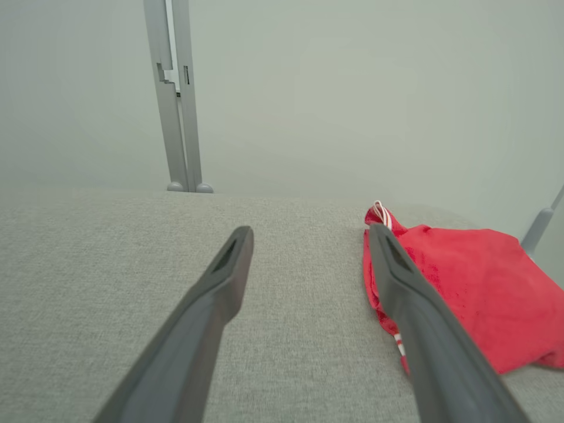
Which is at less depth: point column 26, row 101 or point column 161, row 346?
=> Should be point column 161, row 346.
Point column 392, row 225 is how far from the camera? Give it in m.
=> About 0.303 metres.
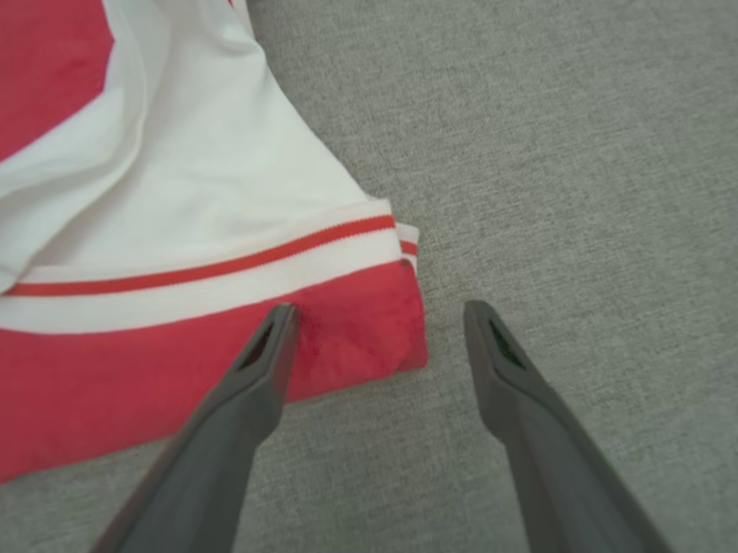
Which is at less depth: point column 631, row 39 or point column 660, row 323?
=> Should be point column 660, row 323.
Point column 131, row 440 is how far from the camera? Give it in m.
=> About 0.110 metres.
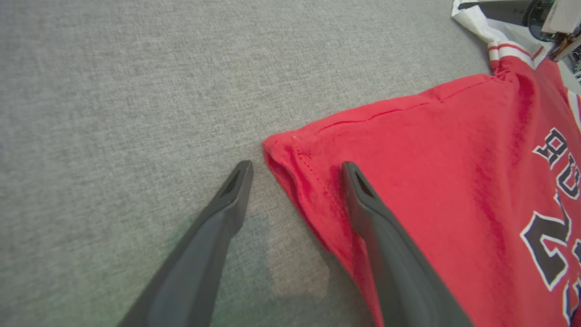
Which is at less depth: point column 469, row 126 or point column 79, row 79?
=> Should be point column 79, row 79.
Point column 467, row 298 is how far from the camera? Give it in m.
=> About 0.105 metres.
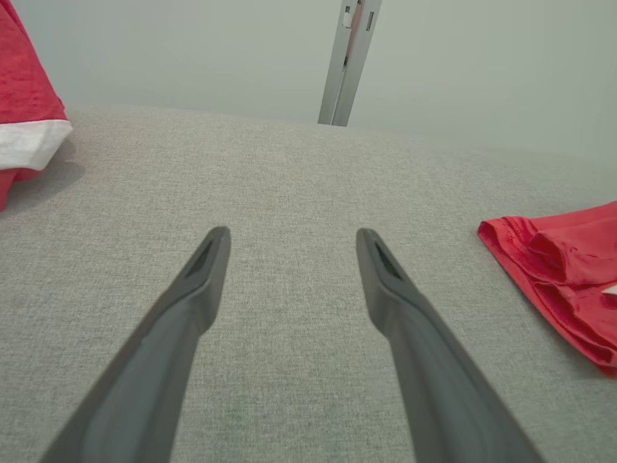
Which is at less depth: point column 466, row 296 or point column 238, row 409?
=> Should be point column 238, row 409.
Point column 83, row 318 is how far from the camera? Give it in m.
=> About 0.169 metres.
